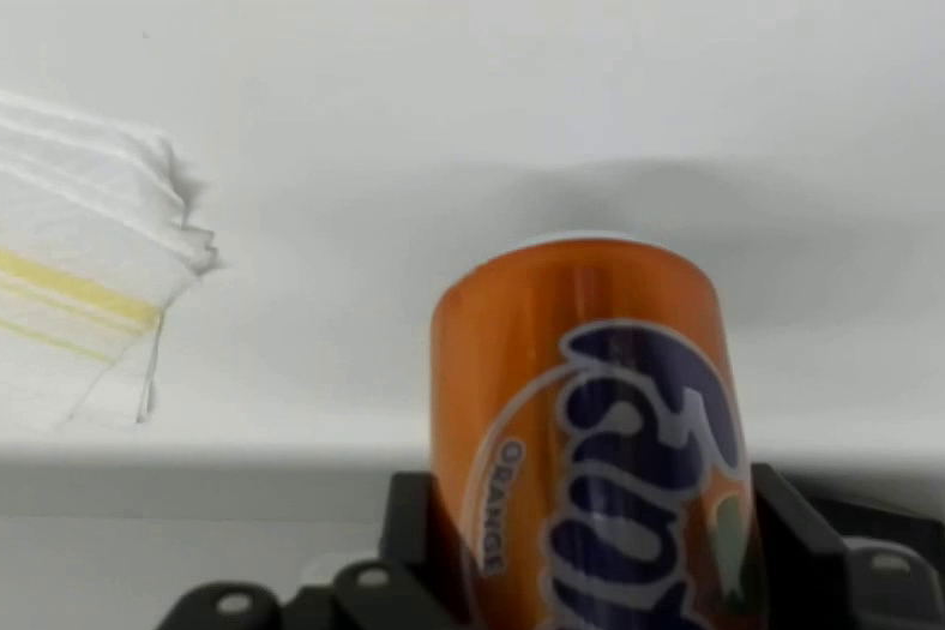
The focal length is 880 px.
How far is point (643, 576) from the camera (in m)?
0.127
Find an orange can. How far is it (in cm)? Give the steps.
Position in the image: (589, 451)
Endpoints: (436, 504), (748, 456)
Apparent span = √((748 - 436)² + (504 - 456)²) = 316 px
True span ≈ 5.2 cm
Depth = focal length × true span / apparent span = 880 × 5.2 / 316 = 14.5 cm
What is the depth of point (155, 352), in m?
0.276
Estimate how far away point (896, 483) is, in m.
0.345
